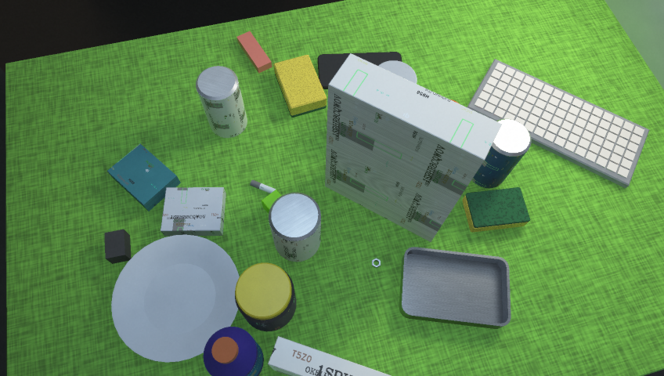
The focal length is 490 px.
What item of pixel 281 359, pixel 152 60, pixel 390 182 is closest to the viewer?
pixel 281 359

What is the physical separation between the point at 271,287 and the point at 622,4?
35.11 inches

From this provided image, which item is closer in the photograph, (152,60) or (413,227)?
(413,227)

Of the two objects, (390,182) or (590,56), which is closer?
(390,182)

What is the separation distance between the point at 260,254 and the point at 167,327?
172mm

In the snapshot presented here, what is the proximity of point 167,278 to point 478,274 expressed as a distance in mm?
482

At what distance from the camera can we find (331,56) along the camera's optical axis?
3.091 ft

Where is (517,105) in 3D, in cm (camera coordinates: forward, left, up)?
(89.6, -33.5, 14.9)

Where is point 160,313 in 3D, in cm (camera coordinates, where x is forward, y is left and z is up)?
(73.7, 25.5, -18.7)

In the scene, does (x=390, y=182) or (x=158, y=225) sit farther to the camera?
(x=158, y=225)

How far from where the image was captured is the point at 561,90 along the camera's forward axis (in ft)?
3.004

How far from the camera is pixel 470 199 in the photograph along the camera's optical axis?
2.636 ft

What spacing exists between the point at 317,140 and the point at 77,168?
0.409m

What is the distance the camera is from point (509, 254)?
31.28 inches

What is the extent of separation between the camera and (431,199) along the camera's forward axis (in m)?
0.678

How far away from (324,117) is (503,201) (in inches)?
13.43

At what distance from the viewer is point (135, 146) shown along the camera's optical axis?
2.711 ft

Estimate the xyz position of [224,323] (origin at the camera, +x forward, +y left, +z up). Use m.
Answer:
(0.719, 0.156, -0.197)

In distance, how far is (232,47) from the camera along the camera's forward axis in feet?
3.132

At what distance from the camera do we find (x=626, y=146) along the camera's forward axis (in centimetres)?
86.9

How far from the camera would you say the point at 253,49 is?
0.934 metres

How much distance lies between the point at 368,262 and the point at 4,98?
2.452ft

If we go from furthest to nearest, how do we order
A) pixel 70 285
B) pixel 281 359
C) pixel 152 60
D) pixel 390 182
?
pixel 152 60 → pixel 70 285 → pixel 390 182 → pixel 281 359
